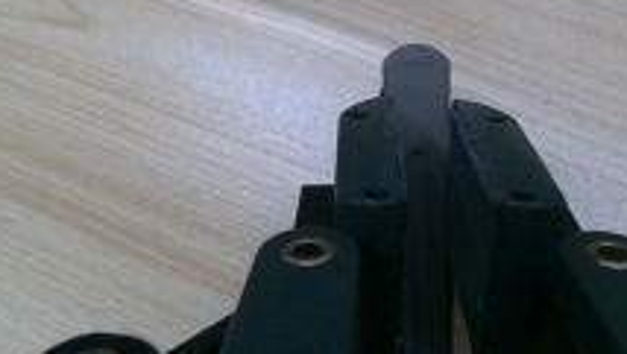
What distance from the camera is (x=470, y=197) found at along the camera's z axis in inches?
3.22

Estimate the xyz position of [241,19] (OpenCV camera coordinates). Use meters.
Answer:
(-0.016, -0.036, 0.142)

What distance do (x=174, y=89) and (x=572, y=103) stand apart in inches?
3.22

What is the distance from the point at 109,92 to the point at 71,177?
0.79 inches

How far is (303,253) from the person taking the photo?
7.4 centimetres

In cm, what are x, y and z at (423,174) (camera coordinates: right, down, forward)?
(1.7, -0.1, 9.5)

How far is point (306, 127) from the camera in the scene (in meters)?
0.127

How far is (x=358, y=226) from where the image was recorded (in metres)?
0.075

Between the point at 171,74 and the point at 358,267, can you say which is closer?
the point at 358,267

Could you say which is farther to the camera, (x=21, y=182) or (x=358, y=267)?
(x=21, y=182)

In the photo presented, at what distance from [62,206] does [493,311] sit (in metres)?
0.086

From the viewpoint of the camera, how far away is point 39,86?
0.141 meters

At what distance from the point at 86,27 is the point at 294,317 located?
109 mm

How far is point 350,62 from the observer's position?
5.24 inches

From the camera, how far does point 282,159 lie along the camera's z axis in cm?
12.5

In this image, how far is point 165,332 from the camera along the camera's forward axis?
11.3cm

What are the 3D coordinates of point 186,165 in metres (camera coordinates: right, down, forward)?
(-0.024, -0.003, 0.127)

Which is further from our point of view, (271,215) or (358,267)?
(271,215)

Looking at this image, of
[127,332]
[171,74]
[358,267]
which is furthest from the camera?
[171,74]

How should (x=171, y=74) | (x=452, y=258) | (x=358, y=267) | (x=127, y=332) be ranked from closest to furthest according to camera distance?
(x=358, y=267), (x=452, y=258), (x=127, y=332), (x=171, y=74)

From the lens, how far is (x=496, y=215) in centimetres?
7.2
